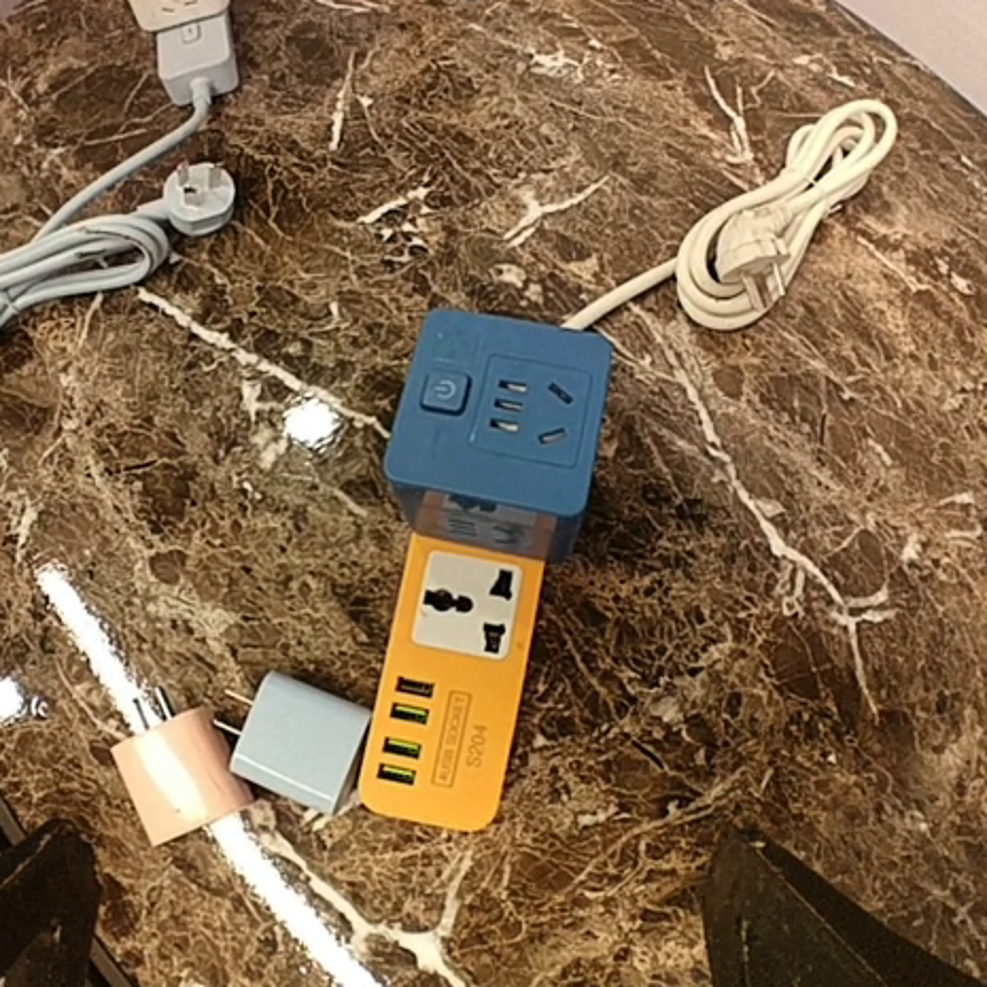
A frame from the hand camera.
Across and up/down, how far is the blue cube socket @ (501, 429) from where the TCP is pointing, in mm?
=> 28 to the right; 18 up
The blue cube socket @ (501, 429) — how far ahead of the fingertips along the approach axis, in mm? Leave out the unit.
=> 133
